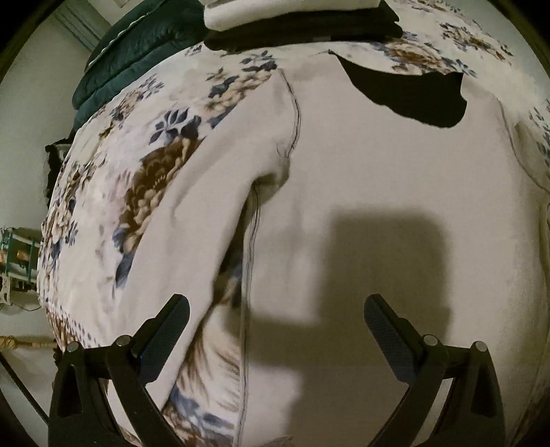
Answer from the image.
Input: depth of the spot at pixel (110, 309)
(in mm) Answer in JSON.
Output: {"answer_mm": 243}
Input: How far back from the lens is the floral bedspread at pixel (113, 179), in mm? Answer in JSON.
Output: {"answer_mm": 347}
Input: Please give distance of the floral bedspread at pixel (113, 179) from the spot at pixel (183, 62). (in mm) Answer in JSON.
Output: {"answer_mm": 384}
